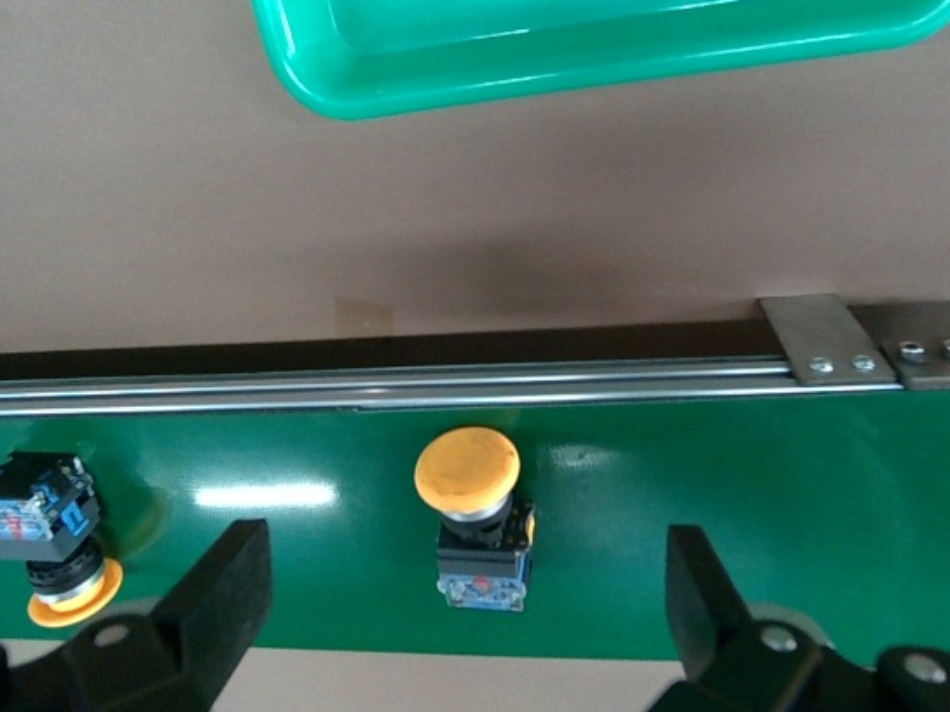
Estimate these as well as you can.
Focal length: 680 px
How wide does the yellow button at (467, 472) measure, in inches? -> Around 1.5 inches.
